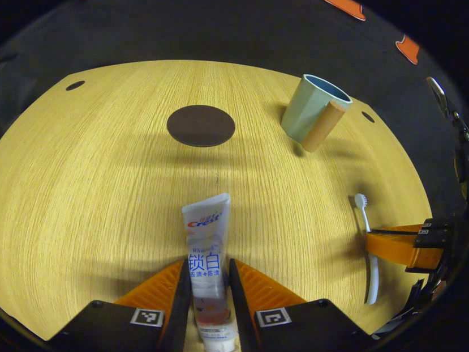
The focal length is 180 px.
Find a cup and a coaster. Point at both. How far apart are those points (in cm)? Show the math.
Cup: at (313, 113), depth ≈ 18.5 cm
Coaster: at (201, 124), depth ≈ 22.5 cm
Difference across the image ≈ 14.5 cm
Depth difference = 22.5 − 18.5 = 4.0 cm
Total distance = √(difference across the image² + depth difference²) = √(14.5² + 4.0²) = 15.0 cm
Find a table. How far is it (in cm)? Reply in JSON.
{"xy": [74, 193], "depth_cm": 16.0}
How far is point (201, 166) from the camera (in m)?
0.194
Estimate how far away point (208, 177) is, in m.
0.188
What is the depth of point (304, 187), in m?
0.196
